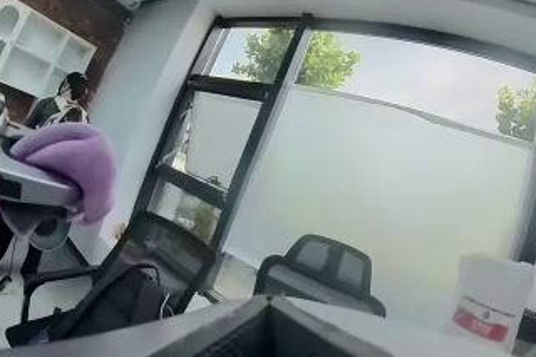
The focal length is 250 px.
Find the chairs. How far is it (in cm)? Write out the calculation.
Position in the image: (320, 262)
Opposite edges: (263, 260), (370, 278)
Size in pixels = √((370 − 263)² + (278 − 260)²) = 109 px
Actual size ≈ 44.2 cm
Distance from the camera = focal length × actual size ÷ size in pixels = 250 × 44.2 ÷ 109 = 101.4 cm
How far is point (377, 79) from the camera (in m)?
1.540
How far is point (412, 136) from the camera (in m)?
1.360
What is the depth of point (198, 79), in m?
2.081
